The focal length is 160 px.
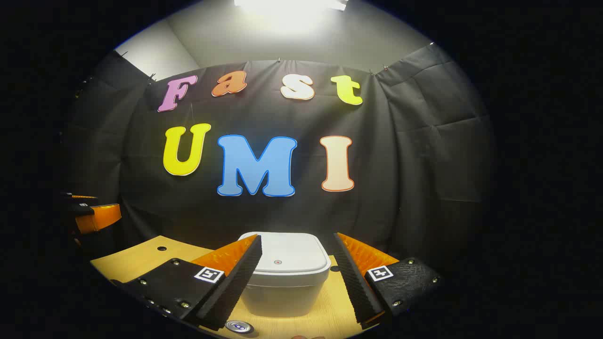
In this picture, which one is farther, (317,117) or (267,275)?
(317,117)

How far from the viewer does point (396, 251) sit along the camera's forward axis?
0.612 m

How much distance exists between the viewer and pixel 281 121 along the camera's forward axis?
67.0 cm

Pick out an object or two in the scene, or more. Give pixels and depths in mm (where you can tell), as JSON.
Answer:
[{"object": "white desktop bin", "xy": [287, 275], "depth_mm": 193}, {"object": "pop can", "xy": [239, 326]}, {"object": "wooden table", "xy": [136, 259]}]

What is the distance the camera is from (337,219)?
68.2 cm

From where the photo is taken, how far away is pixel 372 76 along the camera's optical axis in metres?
0.785

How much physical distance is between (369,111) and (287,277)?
92.4 centimetres

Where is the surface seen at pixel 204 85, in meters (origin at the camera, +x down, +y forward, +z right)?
(-0.602, 0.618, -0.565)

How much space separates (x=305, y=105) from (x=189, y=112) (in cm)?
64.0

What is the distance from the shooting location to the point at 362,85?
0.766m

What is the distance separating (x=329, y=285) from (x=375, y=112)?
100.2cm

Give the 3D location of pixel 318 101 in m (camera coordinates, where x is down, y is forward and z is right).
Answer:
(-0.428, 0.705, 0.105)

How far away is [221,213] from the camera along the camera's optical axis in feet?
1.983

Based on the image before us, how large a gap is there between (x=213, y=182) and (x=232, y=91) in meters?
0.555

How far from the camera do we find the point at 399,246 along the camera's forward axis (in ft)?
2.003

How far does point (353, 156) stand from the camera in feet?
2.323

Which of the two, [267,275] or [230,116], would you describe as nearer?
[267,275]

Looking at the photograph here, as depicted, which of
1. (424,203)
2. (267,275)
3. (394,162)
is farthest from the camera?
(394,162)
